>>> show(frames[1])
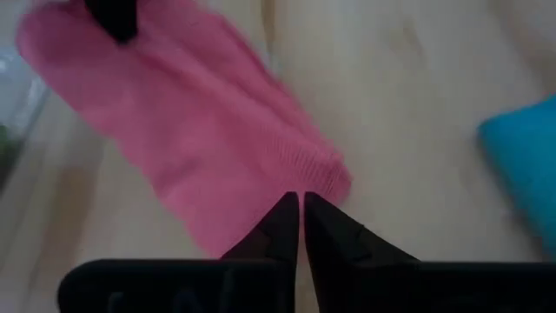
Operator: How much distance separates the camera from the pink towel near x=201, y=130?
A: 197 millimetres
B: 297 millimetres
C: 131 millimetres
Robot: C
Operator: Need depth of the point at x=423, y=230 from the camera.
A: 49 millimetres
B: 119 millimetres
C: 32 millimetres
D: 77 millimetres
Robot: B
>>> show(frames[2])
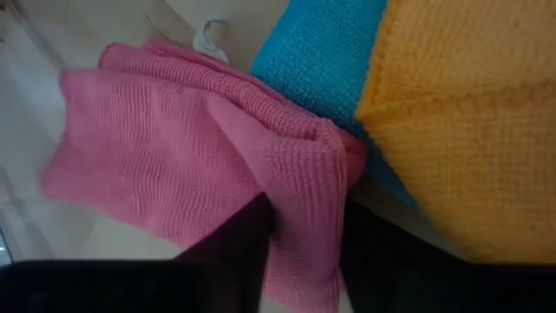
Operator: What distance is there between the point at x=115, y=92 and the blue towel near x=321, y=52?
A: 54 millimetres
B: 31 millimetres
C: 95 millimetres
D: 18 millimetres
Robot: C
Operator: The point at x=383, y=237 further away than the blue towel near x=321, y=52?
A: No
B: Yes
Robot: A
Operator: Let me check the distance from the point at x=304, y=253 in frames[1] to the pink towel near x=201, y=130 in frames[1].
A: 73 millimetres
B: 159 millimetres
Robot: A
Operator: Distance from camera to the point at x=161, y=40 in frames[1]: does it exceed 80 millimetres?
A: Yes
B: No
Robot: A
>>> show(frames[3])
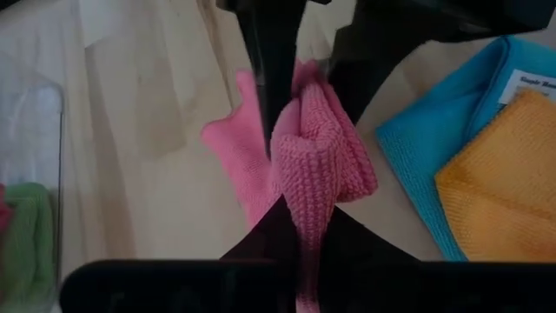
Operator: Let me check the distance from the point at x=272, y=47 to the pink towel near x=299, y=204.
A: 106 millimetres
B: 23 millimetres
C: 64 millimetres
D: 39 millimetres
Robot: C
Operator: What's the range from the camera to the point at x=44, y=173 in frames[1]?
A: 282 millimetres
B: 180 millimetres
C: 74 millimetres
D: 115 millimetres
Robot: B
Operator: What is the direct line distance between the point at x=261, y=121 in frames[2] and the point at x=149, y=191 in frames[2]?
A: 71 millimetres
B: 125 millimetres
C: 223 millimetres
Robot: A
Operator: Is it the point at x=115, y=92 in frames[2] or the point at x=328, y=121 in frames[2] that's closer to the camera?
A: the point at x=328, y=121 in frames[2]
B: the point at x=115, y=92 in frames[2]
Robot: A
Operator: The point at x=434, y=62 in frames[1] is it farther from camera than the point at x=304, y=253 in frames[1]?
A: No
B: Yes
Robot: B
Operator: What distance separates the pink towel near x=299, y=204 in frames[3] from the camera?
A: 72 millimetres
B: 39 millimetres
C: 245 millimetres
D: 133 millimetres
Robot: A
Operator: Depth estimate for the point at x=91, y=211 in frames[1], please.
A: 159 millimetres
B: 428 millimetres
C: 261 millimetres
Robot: A
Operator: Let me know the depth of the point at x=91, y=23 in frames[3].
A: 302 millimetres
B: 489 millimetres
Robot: A
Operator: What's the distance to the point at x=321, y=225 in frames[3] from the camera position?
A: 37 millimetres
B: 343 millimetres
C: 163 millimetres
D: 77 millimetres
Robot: D
